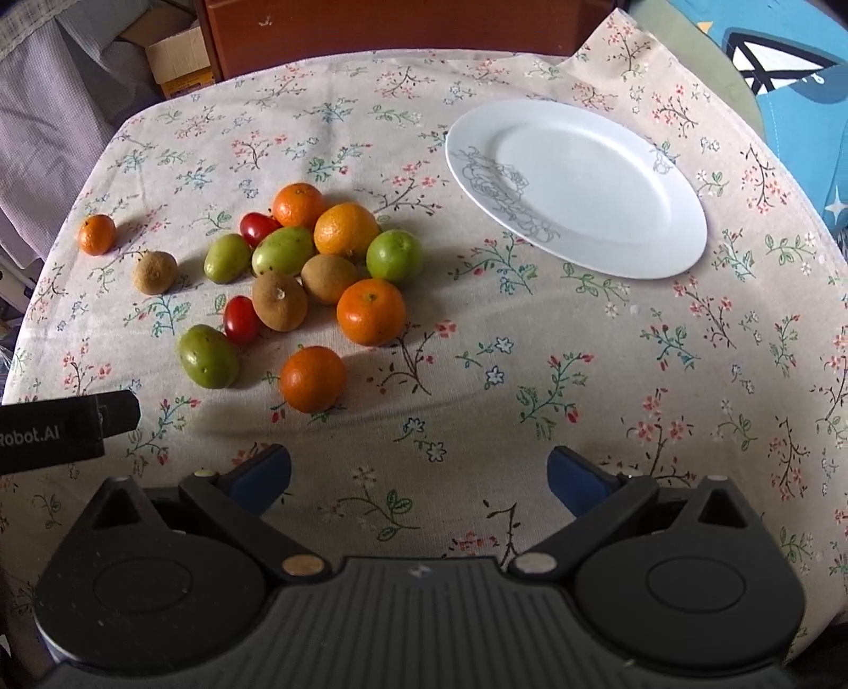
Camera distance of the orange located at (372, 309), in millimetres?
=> 177 millimetres
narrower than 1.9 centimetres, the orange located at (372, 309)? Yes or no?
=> No
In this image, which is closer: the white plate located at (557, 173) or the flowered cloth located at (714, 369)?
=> The flowered cloth
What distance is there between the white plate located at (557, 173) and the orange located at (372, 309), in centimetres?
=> 18.3 centimetres
